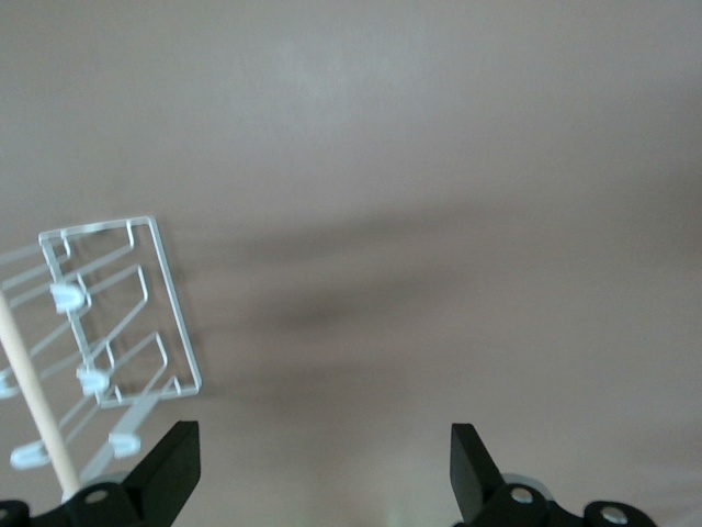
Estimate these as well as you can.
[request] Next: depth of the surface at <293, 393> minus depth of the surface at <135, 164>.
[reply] about 89 mm
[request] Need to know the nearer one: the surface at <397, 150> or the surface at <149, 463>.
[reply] the surface at <149, 463>
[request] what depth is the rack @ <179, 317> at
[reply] about 524 mm
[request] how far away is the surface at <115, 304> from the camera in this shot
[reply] about 519 mm
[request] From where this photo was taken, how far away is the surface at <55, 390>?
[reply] about 549 mm
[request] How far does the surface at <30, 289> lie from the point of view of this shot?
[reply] about 510 mm
